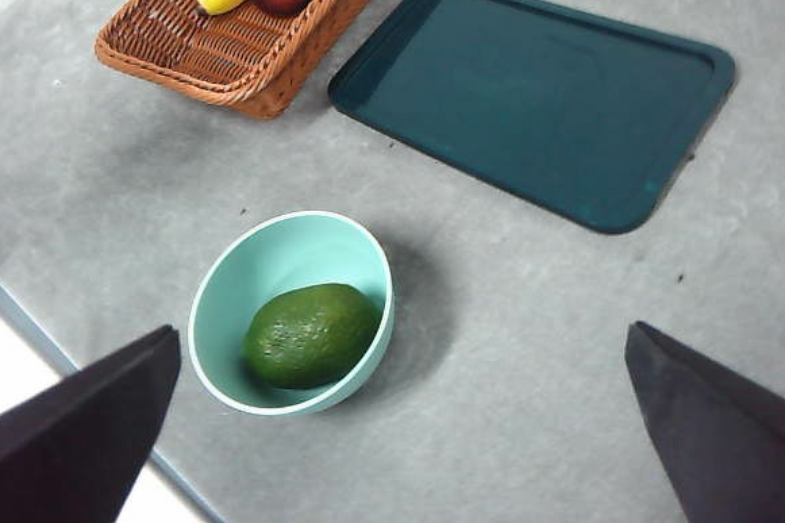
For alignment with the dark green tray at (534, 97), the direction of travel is right.
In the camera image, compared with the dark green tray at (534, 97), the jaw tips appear lower.
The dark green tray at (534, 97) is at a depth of 44 cm.
